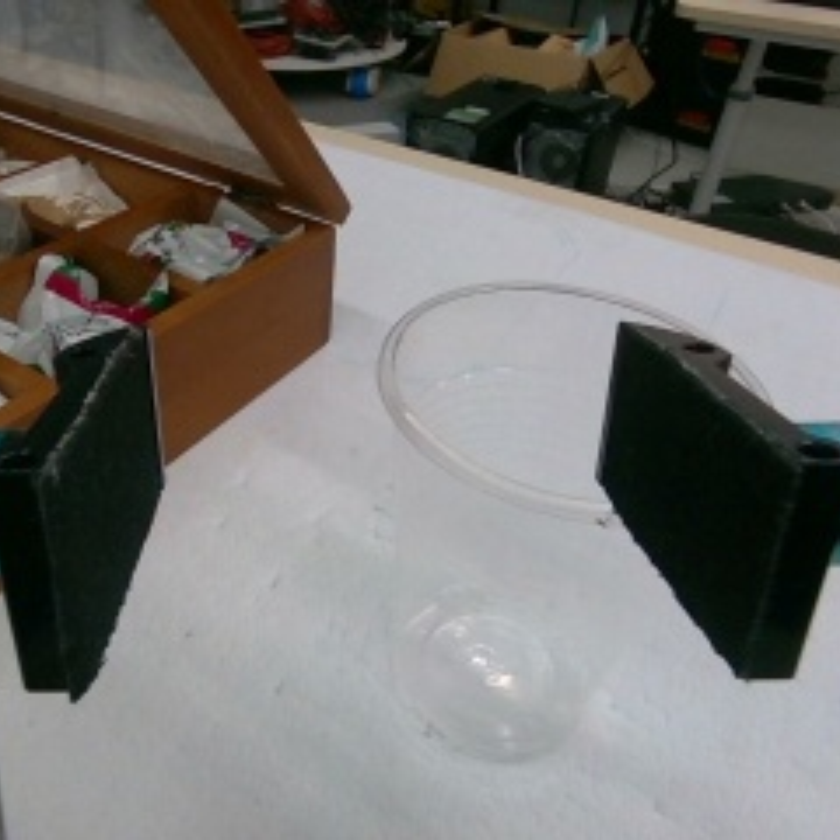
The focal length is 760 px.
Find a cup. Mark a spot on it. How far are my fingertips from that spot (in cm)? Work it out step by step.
Where the fingertips would meet: pixel (381, 463), depth ≈ 11.2 cm
Cup: pixel (509, 617), depth ≈ 13.9 cm
Ahead = object depth - fingertip depth = 13.9 - 11.2 = 2.7 cm
Right of the fingertips ≈ 2.5 cm
Down from the fingertips ≈ 3.0 cm
Total distance = √(ahead² + right² + down²) = √(2.7² + 2.5² + 3.0²) = 4.7 cm
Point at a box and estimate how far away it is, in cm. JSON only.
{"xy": [166, 110], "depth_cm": 28.7}
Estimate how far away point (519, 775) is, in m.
0.17
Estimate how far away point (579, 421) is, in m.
0.17
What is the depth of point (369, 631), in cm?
20.5
